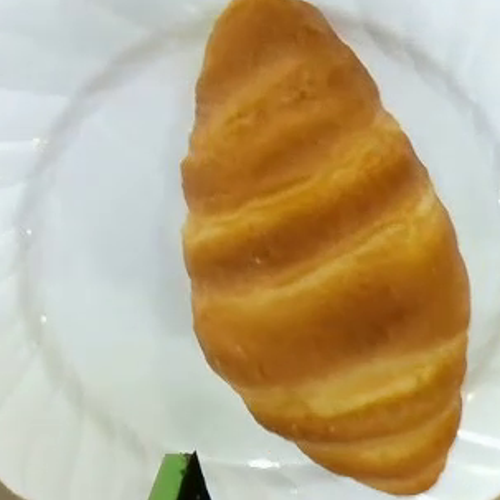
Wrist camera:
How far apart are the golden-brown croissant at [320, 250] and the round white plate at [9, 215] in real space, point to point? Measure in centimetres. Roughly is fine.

9 cm

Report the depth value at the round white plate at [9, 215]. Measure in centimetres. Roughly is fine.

14 cm

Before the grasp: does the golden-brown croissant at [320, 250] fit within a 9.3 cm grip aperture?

yep

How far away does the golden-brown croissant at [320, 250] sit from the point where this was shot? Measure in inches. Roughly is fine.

5 in

